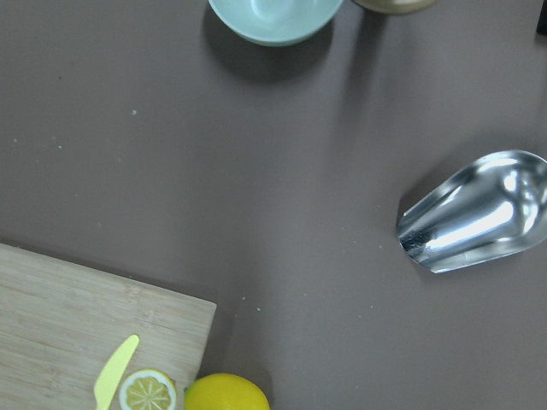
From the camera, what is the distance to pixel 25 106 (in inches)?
16.54

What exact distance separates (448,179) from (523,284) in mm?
141

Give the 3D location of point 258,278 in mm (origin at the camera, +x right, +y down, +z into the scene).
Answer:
(-17, 79, 414)

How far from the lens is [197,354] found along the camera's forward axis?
40.3cm

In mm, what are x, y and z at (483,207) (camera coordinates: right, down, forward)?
(200, 4, 379)

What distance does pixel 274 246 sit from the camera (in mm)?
413

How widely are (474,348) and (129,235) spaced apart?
37.8 centimetres

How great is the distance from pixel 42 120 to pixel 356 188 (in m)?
0.340

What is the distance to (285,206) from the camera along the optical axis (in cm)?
41.1

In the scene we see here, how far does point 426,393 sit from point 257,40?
39.0 cm

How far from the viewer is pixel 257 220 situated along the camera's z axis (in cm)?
41.3

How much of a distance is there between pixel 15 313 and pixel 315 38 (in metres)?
0.424

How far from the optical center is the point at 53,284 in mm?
410

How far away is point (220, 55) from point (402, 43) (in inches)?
7.38

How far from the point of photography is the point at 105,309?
40.6 cm

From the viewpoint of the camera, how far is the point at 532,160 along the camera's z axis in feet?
1.192

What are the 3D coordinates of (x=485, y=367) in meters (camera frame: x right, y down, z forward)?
(0.218, 0.169, 0.407)

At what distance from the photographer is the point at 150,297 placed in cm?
40.4
